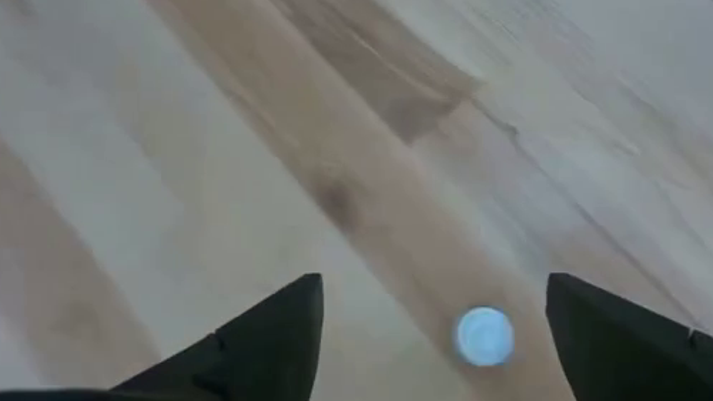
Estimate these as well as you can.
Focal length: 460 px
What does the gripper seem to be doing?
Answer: It seems to be lining up to pick up a small item between its open fingers.
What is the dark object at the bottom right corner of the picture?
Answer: It is one of the gripper's black fingers.
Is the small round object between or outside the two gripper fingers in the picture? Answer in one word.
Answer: Between
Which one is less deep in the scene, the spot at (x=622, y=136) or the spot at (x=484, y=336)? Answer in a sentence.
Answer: That's the spot at (x=484, y=336).
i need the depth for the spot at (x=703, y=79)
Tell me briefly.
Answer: About 173 mm.
